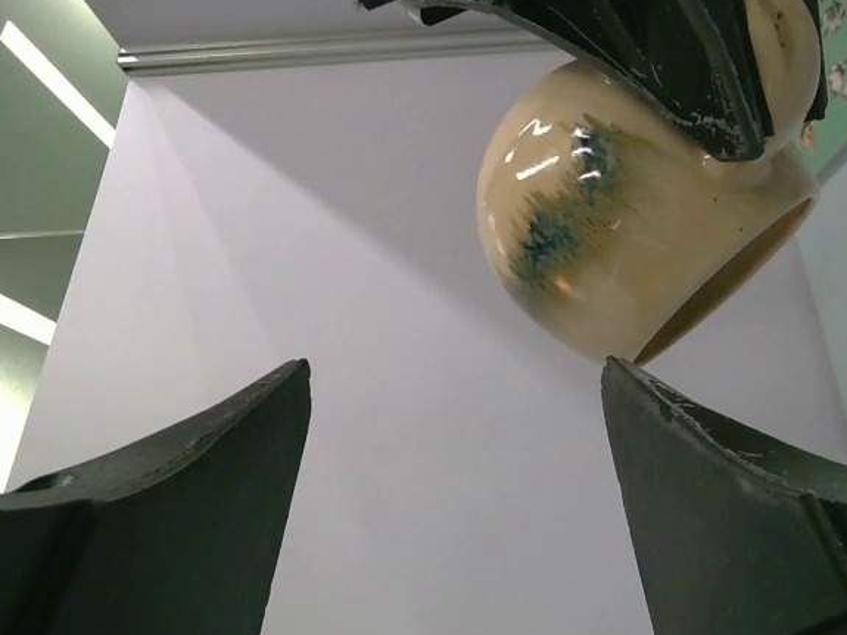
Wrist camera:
Q1. How far forward is the cream glazed ceramic mug near x=617, y=232, measured from the fingertips along where the gripper points?
A1. That'd be 33 mm.

Q2. Is the cream glazed ceramic mug near x=617, y=232 to the gripper's left or to its right?
A2. Hmm, right.

